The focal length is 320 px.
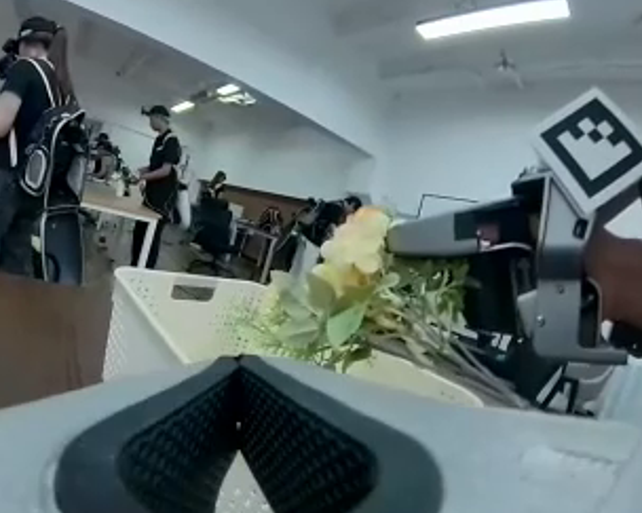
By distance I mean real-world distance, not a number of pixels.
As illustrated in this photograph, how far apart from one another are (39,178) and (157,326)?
3.418ft

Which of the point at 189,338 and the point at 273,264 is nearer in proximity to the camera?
the point at 189,338

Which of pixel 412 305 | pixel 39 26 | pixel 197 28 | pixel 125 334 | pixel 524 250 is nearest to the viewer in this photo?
pixel 524 250

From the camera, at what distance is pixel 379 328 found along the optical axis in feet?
0.803

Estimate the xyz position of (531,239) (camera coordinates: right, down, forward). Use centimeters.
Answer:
(13.8, -0.7, 20.3)

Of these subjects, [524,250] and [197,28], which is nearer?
[524,250]

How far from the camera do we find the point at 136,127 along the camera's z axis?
4.348 metres

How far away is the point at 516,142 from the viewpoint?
123.51 inches

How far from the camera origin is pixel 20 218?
2.936ft

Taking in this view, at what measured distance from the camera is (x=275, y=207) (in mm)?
5115

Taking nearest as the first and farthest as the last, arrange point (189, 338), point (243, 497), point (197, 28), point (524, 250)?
point (243, 497) < point (524, 250) < point (189, 338) < point (197, 28)

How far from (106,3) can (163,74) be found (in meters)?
3.024

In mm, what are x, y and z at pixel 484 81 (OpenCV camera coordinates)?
(1923, -1853, 3205)

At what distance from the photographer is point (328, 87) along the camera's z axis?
3323mm

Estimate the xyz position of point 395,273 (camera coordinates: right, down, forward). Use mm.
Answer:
(58, 14, 257)

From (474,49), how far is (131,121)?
495.4cm

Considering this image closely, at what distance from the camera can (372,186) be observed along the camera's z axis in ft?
13.664

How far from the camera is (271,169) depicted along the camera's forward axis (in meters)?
5.388

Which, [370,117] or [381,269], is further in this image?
[370,117]

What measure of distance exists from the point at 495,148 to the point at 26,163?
3.946 metres

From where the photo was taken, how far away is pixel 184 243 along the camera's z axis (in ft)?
16.347

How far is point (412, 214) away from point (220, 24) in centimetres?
294.0

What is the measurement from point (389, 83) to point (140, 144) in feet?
13.118
